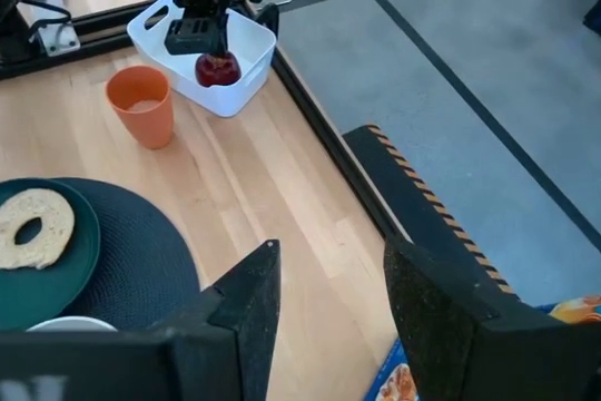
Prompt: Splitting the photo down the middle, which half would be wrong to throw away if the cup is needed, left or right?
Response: left

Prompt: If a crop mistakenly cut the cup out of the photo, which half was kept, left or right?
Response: right

